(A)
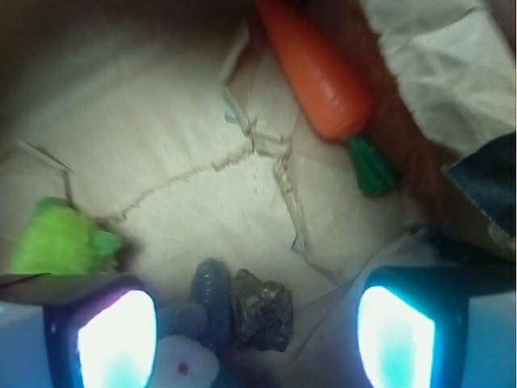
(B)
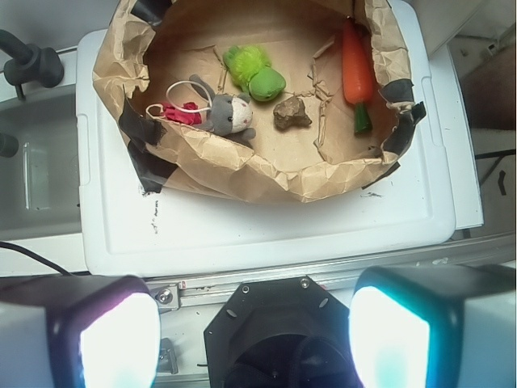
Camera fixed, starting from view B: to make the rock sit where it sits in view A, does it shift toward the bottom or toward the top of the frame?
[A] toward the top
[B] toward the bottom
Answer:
[B] toward the bottom
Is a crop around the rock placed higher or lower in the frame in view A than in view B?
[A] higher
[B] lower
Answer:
[B] lower
